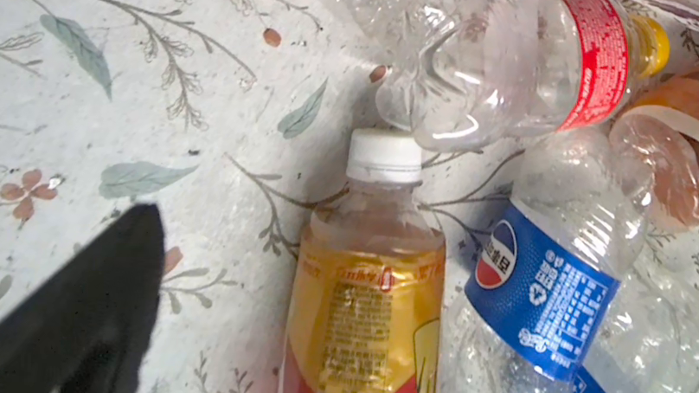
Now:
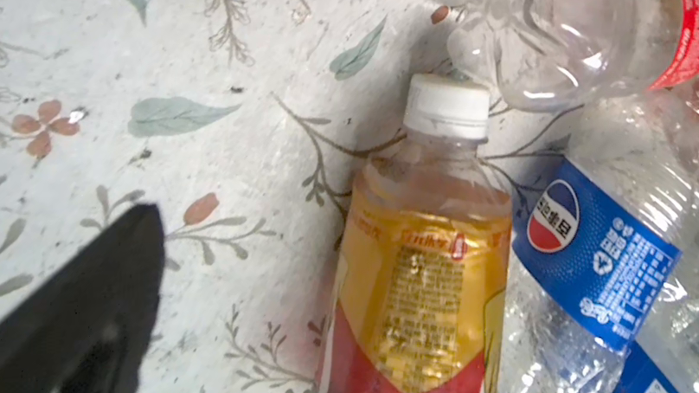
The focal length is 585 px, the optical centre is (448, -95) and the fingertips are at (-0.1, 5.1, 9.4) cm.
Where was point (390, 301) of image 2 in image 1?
[328, 333]
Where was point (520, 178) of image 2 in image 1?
[472, 223]
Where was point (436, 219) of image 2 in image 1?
[366, 255]
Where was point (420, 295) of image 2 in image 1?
[353, 326]
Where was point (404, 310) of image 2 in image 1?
[340, 340]
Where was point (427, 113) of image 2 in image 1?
[362, 162]
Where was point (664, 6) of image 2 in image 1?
[564, 50]
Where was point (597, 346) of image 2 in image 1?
[537, 375]
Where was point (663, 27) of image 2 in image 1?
[565, 69]
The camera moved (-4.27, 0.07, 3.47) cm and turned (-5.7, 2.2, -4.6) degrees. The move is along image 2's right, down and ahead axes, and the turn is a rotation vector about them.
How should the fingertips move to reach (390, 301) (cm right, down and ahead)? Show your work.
In image 1: (328, 333)
Lens distortion: small
With the camera's turn undone = (328, 333) rotated by (5.7, -2.2, 4.6) degrees = (283, 242)
Parallax in x = 283 - 390 = -107 px
Pixels from centre = 283 - 448 = -165 px
Depth = (focal length · move right - pixels from centre · move ahead) / parallax = (585 · (-4.27) - (-165) · 3.47) / (-107) = (-2497.95 - (-572.55)) / (-107) = -1925.4 / (-107) = 18.0 cm
Right of the camera ≈ -1.8 cm
Down from the camera ≈ 11.4 cm
From the fingertips = (right, down, depth) - fingertips = (-1.8, 11.4, 18.0) - (-0.1, 5.1, 9.4) = (-1.7, 6.3, 8.6) cm
Between the fingers? no
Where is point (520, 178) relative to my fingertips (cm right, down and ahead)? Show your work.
In image 1: (472, 223)
Lens distortion: small
With the camera's turn undone = (472, 223) rotated by (5.7, -2.2, 4.6) degrees = (427, 151)
Parallax in x = 427 - 520 = -93 px
Pixels from centre = 427 - 448 = -21 px
Depth = (focal length · move right - pixels from centre · move ahead) / parallax = (585 · (-4.27) - (-21) · 3.47) / (-93) = (-2497.95 - (-72.87)) / (-93) = -2425.08 / (-93) = 26.1 cm
Right of the camera ≈ 3.2 cm
Down from the camera ≈ 11.4 cm
From the fingertips = (right, down, depth) - fingertips = (3.2, 11.4, 26.1) - (-0.1, 5.1, 9.4) = (3.3, 6.3, 16.7) cm
Between the fingers? no
